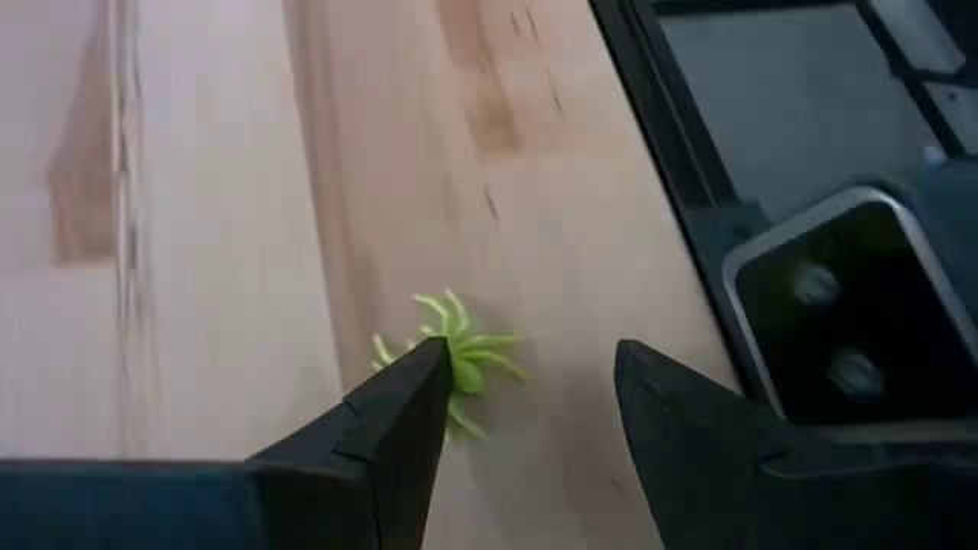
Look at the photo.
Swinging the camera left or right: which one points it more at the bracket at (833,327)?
right
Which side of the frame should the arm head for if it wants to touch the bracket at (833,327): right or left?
right
